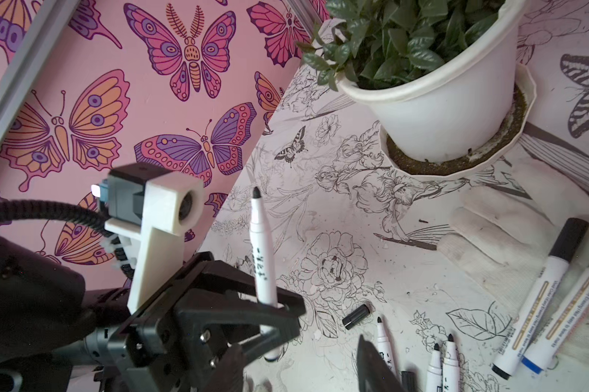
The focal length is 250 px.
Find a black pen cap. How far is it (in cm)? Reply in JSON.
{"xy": [575, 229], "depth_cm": 20.5}
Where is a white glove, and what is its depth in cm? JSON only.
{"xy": [501, 244], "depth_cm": 23.7}
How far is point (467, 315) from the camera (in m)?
0.244
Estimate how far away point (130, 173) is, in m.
0.147
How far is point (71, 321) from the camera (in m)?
0.171
